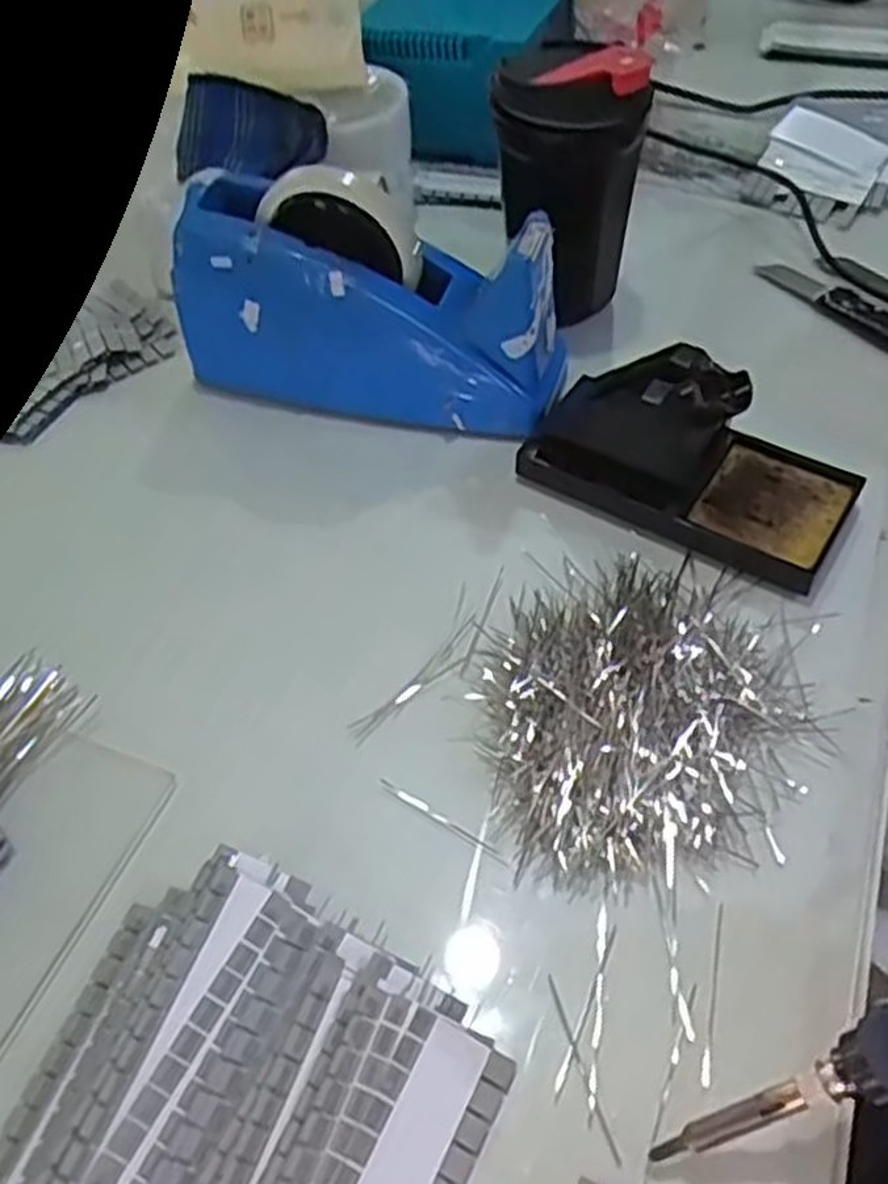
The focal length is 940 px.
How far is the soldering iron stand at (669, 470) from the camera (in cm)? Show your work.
Edge pixels: (558, 400), (845, 522)
True size ≈ 15.3 cm
Size in the image = √((845 − 558)² + (522 − 400)²) = 312 px
Depth = focal length × true size / size in the image = 940 × 15.3 / 312 = 46.1 cm
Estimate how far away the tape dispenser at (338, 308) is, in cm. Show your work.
Edge pixels: (173, 290), (564, 343)
True size ≈ 21.4 cm
Size in the image = √((564 − 173)² + (343 − 290)²) = 395 px
Depth = focal length × true size / size in the image = 940 × 21.4 / 395 = 50.9 cm
